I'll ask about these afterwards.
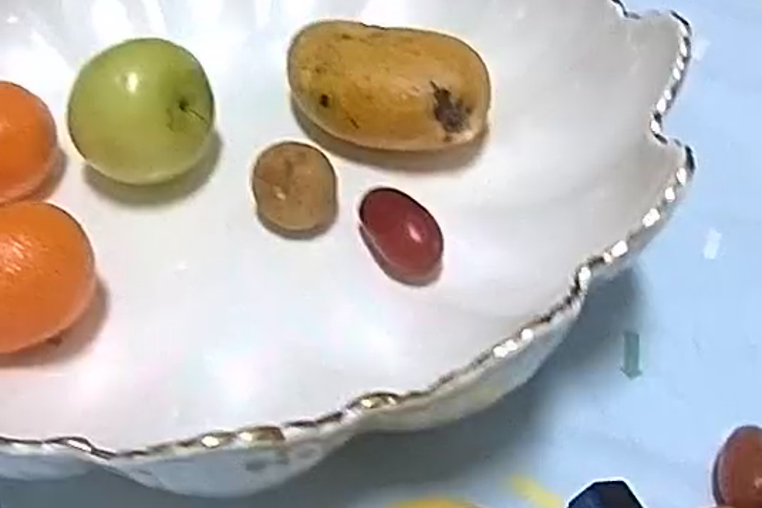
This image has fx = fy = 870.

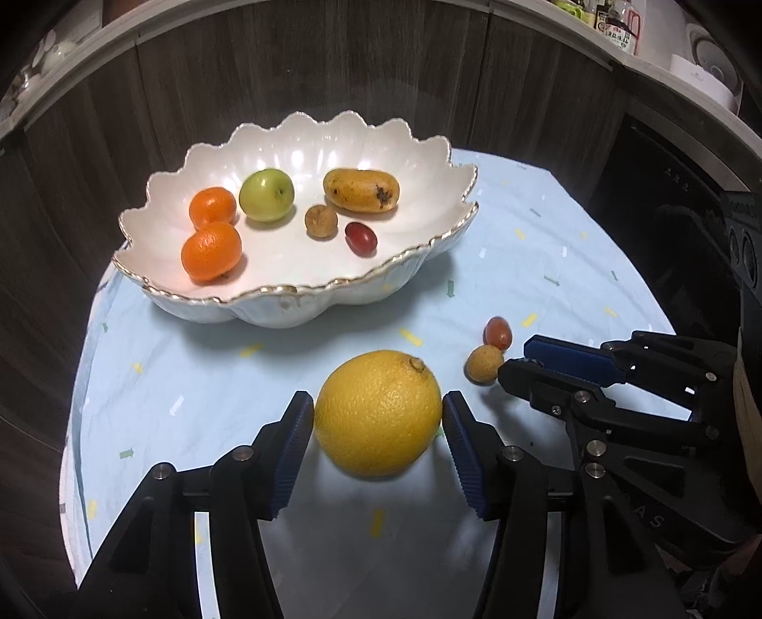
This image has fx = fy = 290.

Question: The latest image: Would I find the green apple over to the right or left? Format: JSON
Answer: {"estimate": "left"}

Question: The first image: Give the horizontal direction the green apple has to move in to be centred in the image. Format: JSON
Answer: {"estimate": "right"}

